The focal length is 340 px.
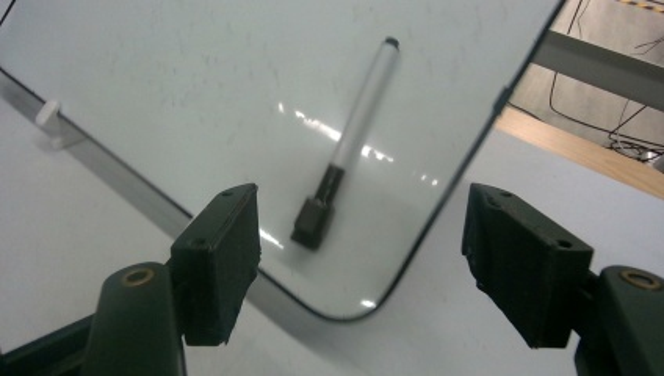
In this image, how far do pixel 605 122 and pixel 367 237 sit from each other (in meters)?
2.049

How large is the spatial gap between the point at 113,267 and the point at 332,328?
0.465 ft

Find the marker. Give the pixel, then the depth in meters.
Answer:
[350,144], 0.186 meters

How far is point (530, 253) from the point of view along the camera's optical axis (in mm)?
74

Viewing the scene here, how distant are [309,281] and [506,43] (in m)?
0.161

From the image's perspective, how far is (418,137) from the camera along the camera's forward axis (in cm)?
17.8

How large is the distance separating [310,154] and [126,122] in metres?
0.143

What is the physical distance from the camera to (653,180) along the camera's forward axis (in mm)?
376

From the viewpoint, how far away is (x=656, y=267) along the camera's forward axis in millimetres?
265

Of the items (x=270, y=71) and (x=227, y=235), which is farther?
(x=270, y=71)

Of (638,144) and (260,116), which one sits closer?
(260,116)

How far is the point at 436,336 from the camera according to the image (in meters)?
0.208

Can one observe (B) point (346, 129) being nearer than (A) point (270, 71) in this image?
Yes

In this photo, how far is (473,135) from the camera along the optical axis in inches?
6.71

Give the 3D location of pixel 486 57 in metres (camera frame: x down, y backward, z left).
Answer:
(-0.068, -0.175, -0.080)

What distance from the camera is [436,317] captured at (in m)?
0.216

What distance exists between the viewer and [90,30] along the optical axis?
26.5 centimetres

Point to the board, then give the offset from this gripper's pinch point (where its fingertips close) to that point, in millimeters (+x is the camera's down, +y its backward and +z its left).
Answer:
(194, 77), offset (-80, -115, 100)

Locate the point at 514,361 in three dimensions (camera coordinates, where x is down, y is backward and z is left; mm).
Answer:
(104, -203, -110)
